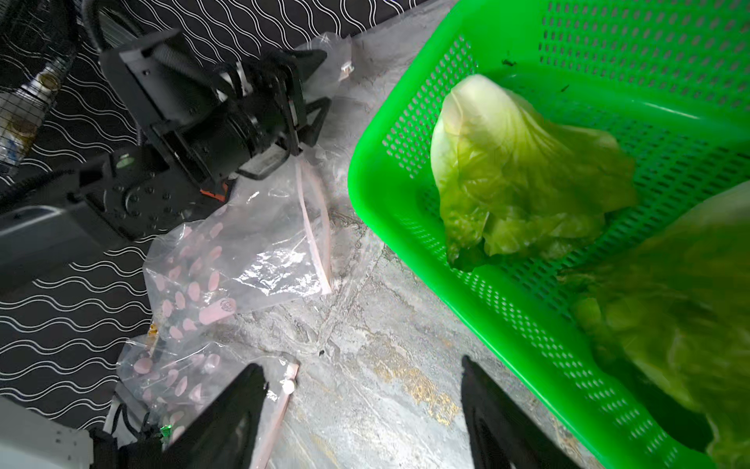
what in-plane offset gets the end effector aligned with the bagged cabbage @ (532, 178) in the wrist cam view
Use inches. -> 4.7 right, then 1.4 up
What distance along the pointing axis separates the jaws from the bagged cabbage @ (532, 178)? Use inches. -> 4.8
